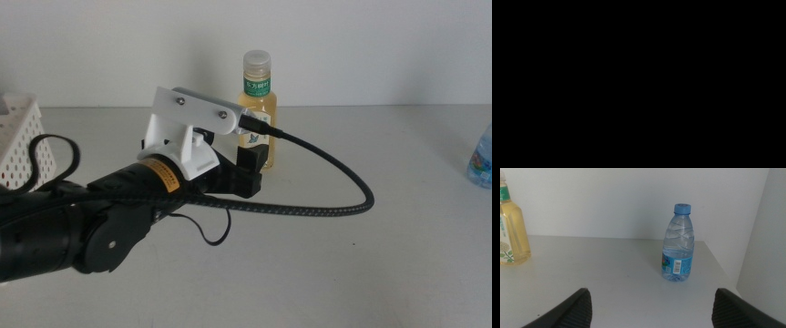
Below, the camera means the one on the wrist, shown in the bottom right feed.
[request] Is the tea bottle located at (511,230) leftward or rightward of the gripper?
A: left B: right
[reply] A
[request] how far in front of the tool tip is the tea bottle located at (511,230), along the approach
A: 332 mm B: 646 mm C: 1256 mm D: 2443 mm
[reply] A
